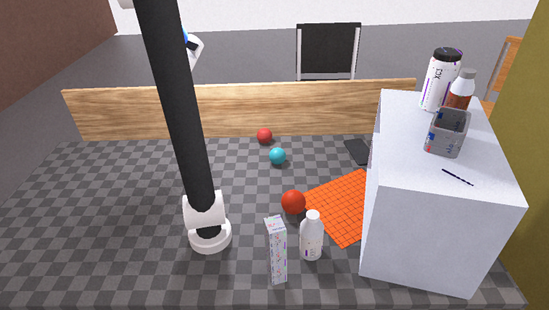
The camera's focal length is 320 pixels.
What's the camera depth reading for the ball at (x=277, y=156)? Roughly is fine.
1046 mm, roughly.
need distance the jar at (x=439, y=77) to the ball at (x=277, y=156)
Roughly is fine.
Approximately 512 mm.
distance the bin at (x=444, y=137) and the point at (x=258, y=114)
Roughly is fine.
Close to 817 mm.
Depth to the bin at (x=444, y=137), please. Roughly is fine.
Its depth is about 619 mm.
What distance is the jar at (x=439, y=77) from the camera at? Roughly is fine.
Somewhere near 719 mm.
